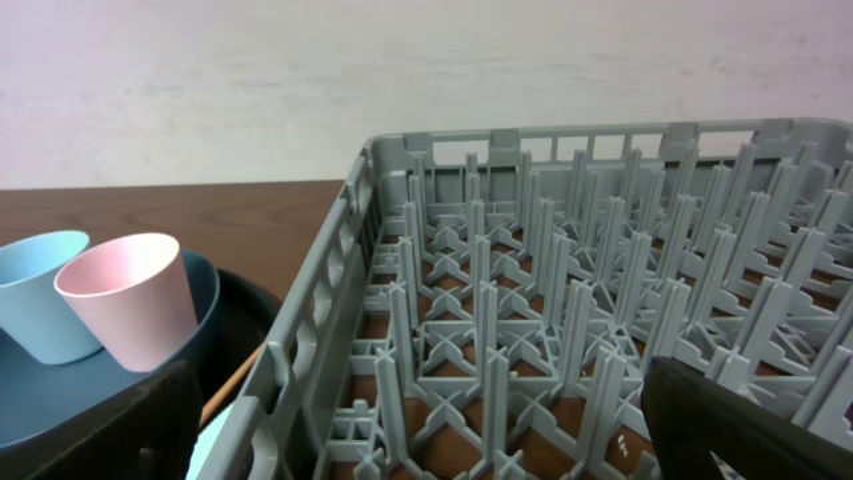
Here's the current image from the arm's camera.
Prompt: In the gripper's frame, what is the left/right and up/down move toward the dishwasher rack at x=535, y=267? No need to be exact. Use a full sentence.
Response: In the end effector's frame, pointing the fingers straight at the dishwasher rack at x=535, y=267 calls for a shift of 9 cm right and 11 cm down.

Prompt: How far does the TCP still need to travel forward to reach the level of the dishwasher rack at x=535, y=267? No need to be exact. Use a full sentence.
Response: The forward offset of the dishwasher rack at x=535, y=267 from the gripper's fingertips along the gripper's axis is 26 cm.

